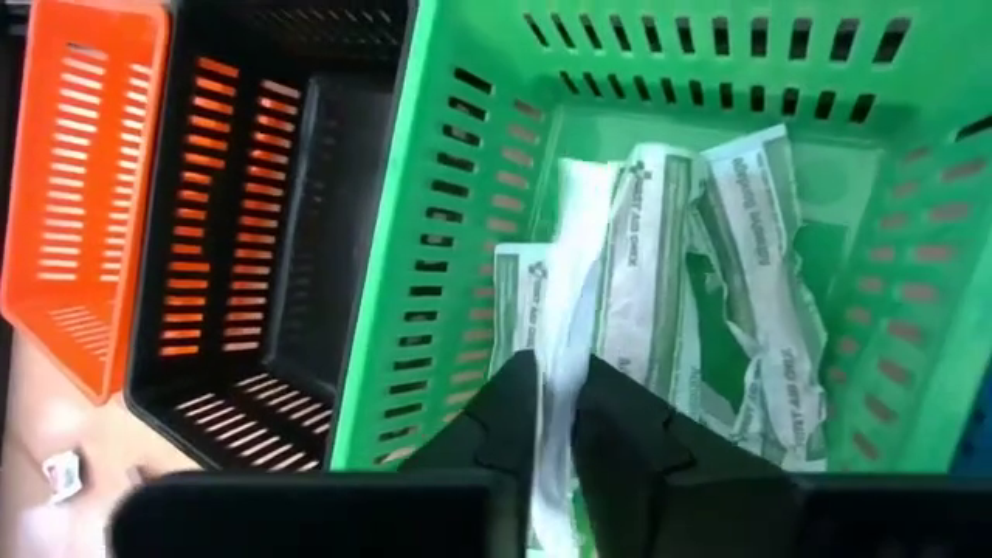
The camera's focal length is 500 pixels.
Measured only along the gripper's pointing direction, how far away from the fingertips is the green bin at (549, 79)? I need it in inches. 2.1 inches
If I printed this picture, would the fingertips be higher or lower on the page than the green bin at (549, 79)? lower
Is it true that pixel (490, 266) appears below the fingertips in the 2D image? no
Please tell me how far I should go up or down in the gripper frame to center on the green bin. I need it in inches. up 2.3 inches
